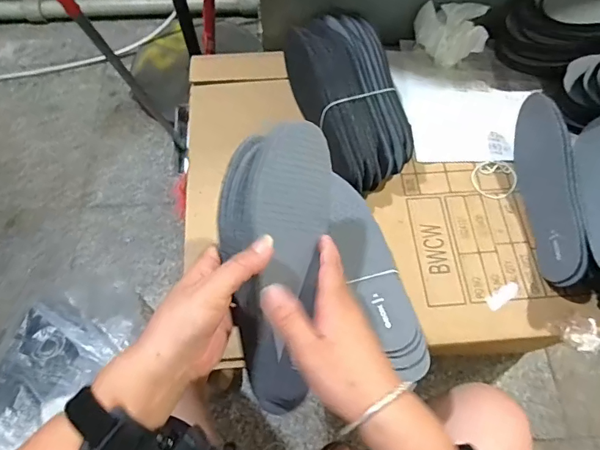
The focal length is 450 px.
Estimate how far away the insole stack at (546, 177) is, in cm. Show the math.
Opposite edges: (533, 92), (563, 287)
Actual span ≈ 22.6 cm
Span in the image = sqrt((563 - 533)^2 + (287 - 92)^2) = 197 px
Depth = focal length * actual span / span in the image = 450 * 22.6 / 197 = 51.6 cm
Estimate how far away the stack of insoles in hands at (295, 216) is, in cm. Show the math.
Opposite edges: (304, 121), (267, 412)
Actual span ≈ 23.9 cm
Span in the image = sqrt((304 - 267)^2 + (412 - 121)^2) = 293 px
Depth = focal length * actual span / span in the image = 450 * 23.9 / 293 = 36.7 cm
